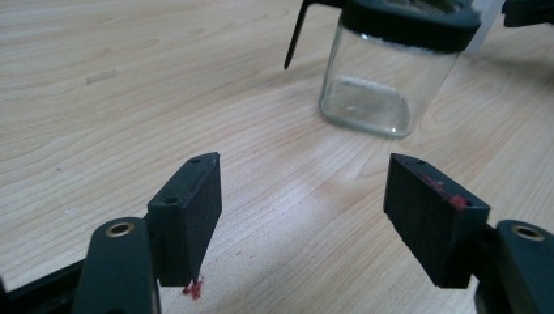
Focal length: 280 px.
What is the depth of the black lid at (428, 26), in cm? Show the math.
True size: about 6.7 cm
Edge pixels: (344, 26), (478, 26)
Apparent size = 478 - 344 = 134 px
Depth = focal length * true size / apparent size = 280 * 6.7 / 134 = 14.0 cm
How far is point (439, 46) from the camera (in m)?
0.147
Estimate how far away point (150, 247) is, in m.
0.062
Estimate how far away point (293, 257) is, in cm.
13.4
